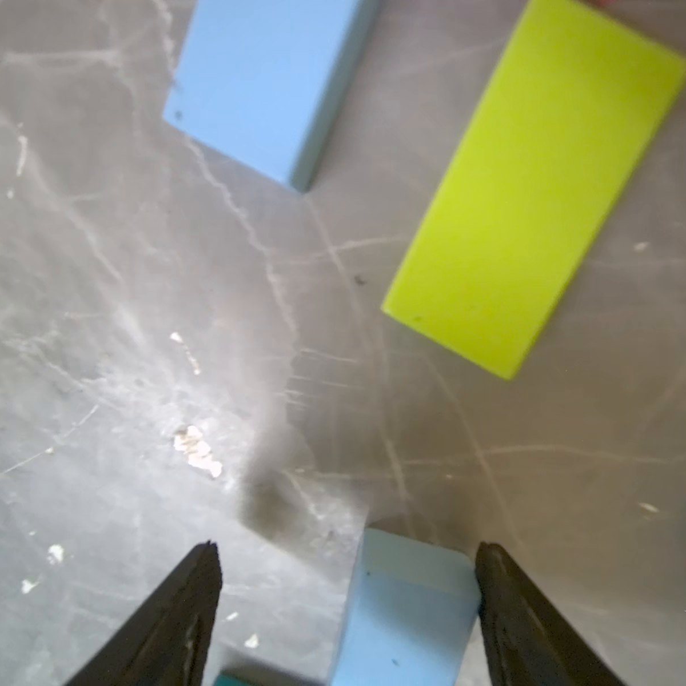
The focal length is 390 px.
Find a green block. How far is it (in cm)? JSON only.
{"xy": [584, 87], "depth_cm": 7.1}
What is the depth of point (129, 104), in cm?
9.2
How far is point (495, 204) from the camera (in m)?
0.076
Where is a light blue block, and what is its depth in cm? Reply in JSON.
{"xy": [413, 603], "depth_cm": 8.9}
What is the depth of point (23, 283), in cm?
10.3
